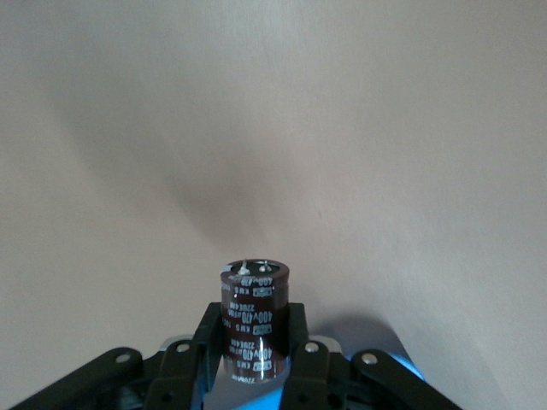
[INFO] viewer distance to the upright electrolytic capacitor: 13 cm
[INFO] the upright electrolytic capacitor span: 5 cm
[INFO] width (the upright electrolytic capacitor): 3 cm
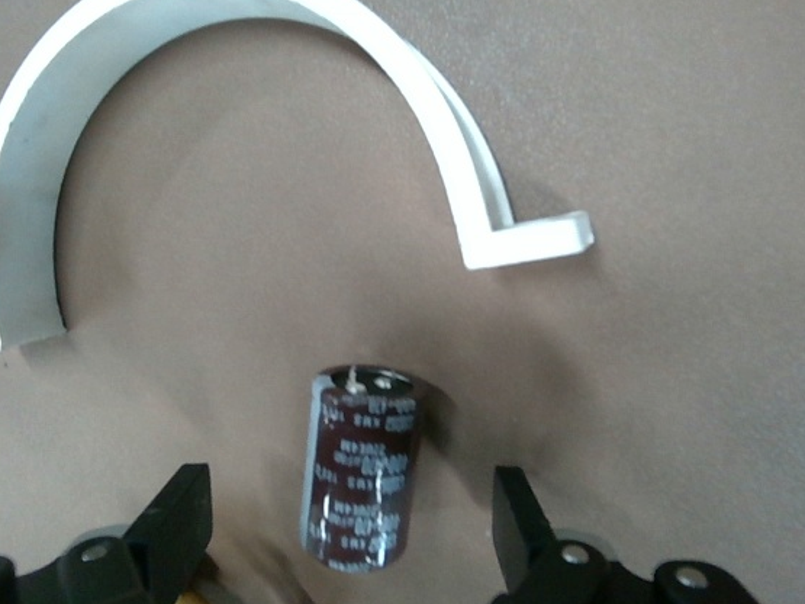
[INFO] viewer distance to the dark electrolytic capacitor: 14 cm
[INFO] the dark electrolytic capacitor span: 5 cm
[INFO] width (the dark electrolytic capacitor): 3 cm
